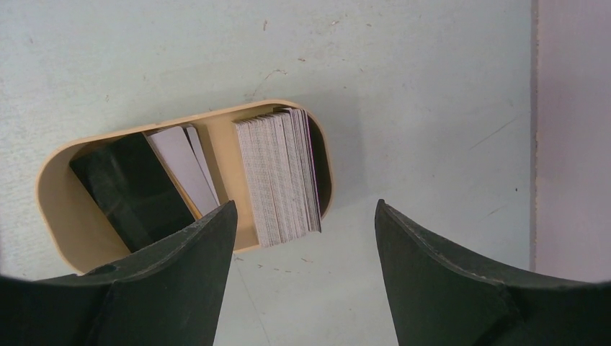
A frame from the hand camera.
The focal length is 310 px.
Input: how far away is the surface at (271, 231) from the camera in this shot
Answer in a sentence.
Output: Relative to the camera, the surface at (271, 231) sits at a depth of 21.1 cm.
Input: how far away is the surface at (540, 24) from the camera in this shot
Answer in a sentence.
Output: Relative to the camera, the surface at (540, 24) sits at a depth of 28.6 cm.
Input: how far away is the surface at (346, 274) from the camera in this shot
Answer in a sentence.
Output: Relative to the camera, the surface at (346, 274) sits at a depth of 30.2 cm.
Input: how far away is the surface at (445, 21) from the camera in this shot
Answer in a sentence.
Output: Relative to the camera, the surface at (445, 21) sits at a depth of 26.5 cm.
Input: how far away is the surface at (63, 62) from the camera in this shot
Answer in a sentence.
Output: Relative to the camera, the surface at (63, 62) sits at a depth of 21.1 cm.
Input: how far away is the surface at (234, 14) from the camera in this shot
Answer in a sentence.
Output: Relative to the camera, the surface at (234, 14) sits at a depth of 22.8 cm.
